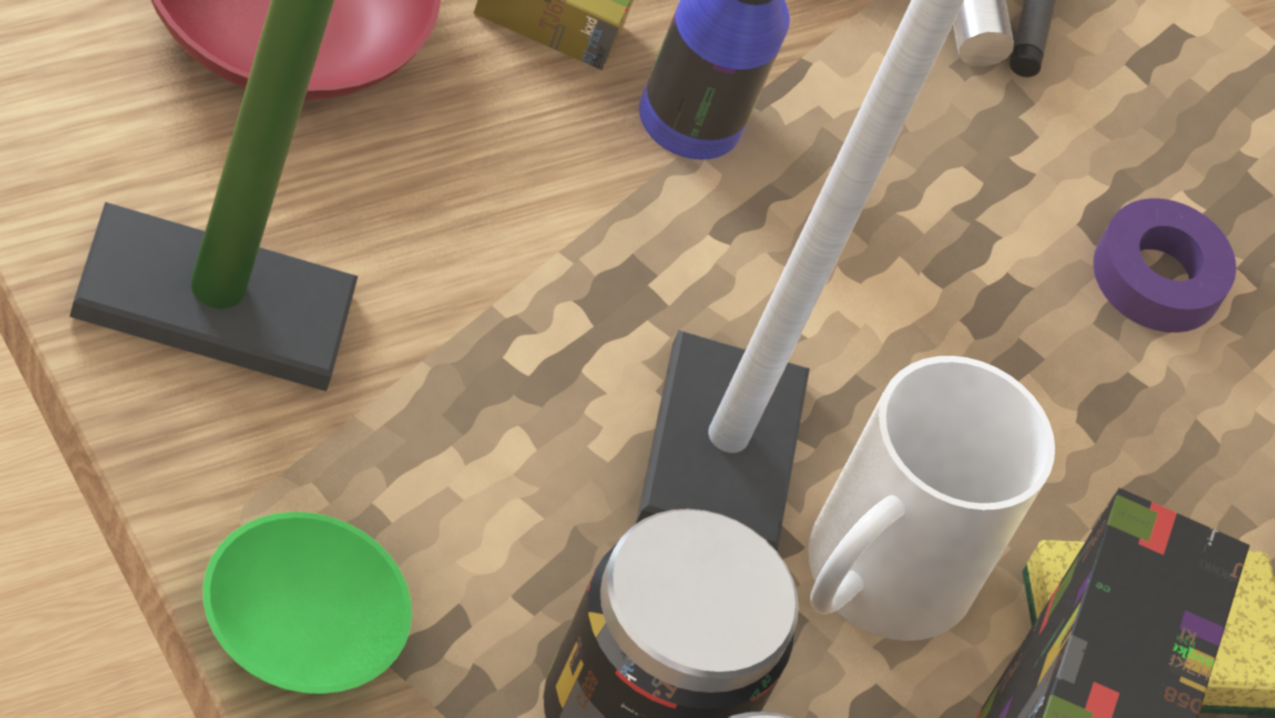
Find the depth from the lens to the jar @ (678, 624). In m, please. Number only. 1.7
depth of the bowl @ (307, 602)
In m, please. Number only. 1.8
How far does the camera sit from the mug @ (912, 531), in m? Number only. 1.8
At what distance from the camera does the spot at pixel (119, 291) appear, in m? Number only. 1.8
